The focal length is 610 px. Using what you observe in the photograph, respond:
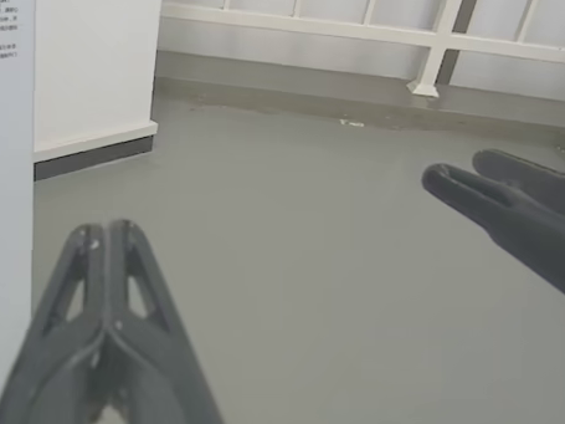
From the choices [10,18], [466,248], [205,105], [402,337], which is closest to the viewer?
[10,18]

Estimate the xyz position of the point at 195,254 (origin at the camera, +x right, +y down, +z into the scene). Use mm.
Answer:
(-153, 76, 1092)

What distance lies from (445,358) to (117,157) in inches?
30.27

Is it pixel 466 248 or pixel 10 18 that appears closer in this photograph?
pixel 10 18

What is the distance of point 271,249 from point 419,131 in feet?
2.703

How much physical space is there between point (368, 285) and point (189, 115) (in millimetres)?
777

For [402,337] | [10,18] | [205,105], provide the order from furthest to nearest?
[205,105] → [402,337] → [10,18]

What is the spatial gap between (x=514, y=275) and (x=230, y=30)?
43.31 inches

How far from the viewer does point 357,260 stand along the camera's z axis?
3.861ft

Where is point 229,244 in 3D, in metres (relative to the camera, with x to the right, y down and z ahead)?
(-0.099, 0.060, 1.144)

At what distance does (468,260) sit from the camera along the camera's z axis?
1252 mm

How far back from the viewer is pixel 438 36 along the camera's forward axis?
6.120 ft

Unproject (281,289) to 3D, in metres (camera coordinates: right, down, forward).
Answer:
(-0.005, 0.129, 1.051)

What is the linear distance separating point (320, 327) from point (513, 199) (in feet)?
2.388

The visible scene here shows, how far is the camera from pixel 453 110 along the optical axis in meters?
1.923

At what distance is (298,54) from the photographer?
6.359 feet

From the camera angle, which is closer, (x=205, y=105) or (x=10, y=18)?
(x=10, y=18)

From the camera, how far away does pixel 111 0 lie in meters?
1.143

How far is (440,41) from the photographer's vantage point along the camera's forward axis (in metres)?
1.873

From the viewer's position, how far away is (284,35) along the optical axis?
1907mm

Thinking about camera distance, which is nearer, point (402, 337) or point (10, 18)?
point (10, 18)

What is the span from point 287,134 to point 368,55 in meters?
0.449

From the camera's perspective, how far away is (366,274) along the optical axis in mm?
1146
